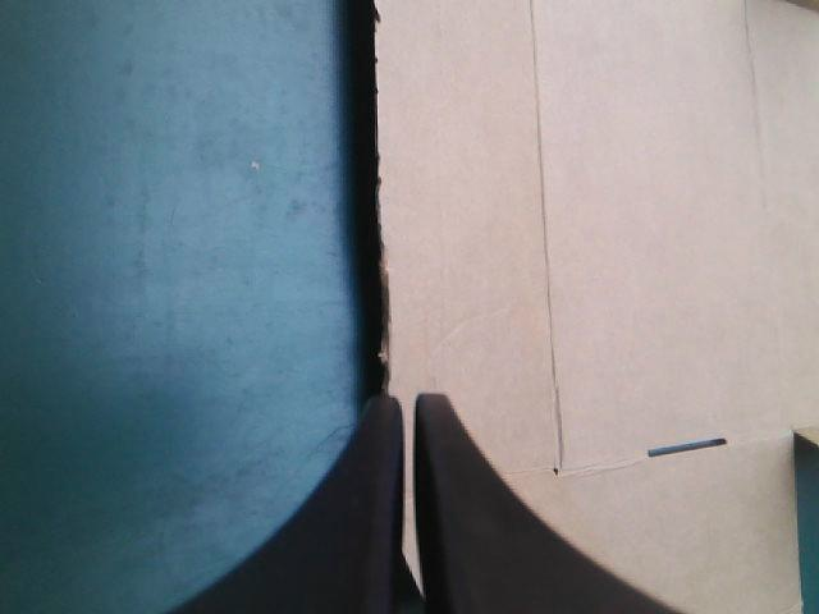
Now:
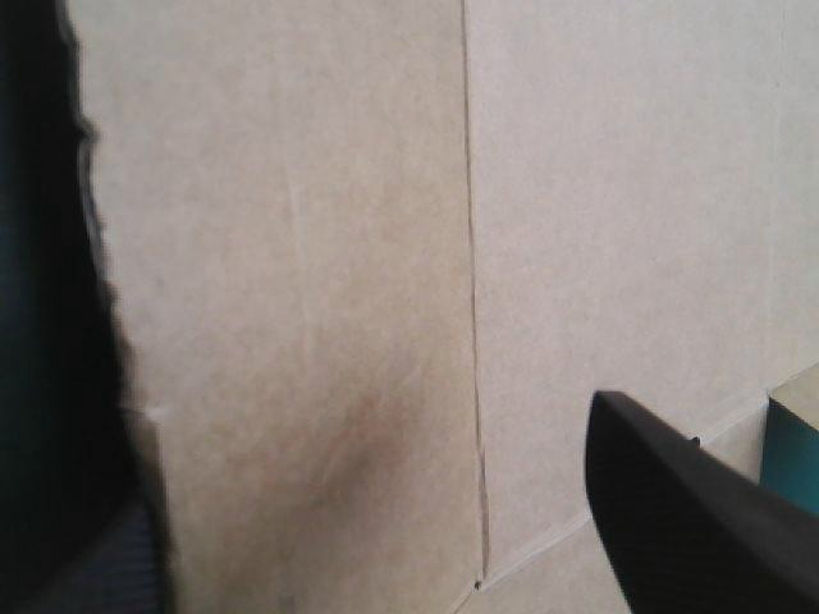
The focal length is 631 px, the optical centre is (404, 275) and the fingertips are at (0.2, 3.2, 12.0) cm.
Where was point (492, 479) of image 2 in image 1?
[564, 406]
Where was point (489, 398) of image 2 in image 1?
[561, 357]
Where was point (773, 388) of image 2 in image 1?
[800, 427]
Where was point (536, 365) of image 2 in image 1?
[590, 345]
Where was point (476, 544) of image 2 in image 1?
[554, 444]
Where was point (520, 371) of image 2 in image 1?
[580, 346]
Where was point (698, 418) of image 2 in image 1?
[724, 426]
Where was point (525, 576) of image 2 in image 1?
[589, 480]
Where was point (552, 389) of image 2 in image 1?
[603, 365]
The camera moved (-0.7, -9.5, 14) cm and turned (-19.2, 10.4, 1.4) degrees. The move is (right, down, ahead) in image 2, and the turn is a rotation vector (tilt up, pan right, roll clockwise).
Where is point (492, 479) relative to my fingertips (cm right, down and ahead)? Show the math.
In image 1: (564, 406)
Lens distortion: small
With the camera's turn undone = (564, 406) rotated by (19.2, -10.4, -1.4) degrees = (445, 189)
Parallax in y = 189 - 479 = -290 px
Pixels from centre = 189 - 275 = -86 px
Depth = (focal length * move down - pixels from centre * move ahead) / parallax = (631 * (-9.5) - (-86) * 14) / (-290) = (-5994.5 - (-1204)) / (-290) = -4790.5 / (-290) = 16.5 cm
Right of the camera = (x - centre x) * depth / focal length = (492 - 404) * 16.5 / 631 = 2.3 cm
Down from the camera = (y - centre y) * depth / focal length = (479 - 275) * 16.5 / 631 = 5.3 cm
Offset = (right, down, depth) - fingertips = (2.3, 5.3, 16.5) - (0.2, 3.2, 12.0) = (2.1, 2.1, 4.5) cm
Is that point where the fingertips would close? no
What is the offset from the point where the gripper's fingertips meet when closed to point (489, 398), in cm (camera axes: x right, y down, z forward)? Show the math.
In image 1: (561, 357)
Lens distortion: small
With the camera's turn undone = (561, 357) rotated by (19.2, -10.4, -1.4) degrees = (443, 141)
Parallax in y = 141 - 398 = -257 px
Pixels from centre = 141 - 275 = -134 px
Depth = (focal length * move down - pixels from centre * move ahead) / parallax = (631 * (-9.5) - (-134) * 14) / (-257) = (-5994.5 - (-1876)) / (-257) = -4118.5 / (-257) = 16.0 cm
Right of the camera = (x - centre x) * depth / focal length = (489 - 404) * 16.0 / 631 = 2.2 cm
Down from the camera = (y - centre y) * depth / focal length = (398 - 275) * 16.0 / 631 = 3.1 cm
Offset = (right, down, depth) - fingertips = (2.2, 3.1, 16.0) - (0.2, 3.2, 12.0) = (2.0, -0.1, 4.0) cm
Is that point where the fingertips would close? no
